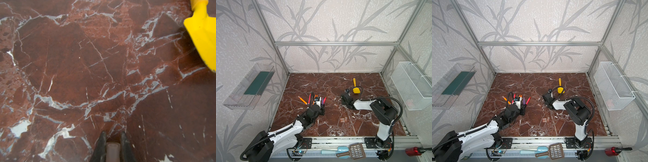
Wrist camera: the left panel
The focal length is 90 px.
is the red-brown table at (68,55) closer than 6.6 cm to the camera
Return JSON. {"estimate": false}
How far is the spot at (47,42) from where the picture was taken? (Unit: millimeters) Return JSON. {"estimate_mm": 139}
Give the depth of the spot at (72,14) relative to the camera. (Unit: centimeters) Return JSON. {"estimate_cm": 15.1}
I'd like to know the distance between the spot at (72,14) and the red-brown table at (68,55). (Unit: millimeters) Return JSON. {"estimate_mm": 69}
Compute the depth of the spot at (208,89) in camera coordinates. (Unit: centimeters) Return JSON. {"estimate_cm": 10.5}
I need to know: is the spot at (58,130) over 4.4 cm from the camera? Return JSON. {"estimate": true}
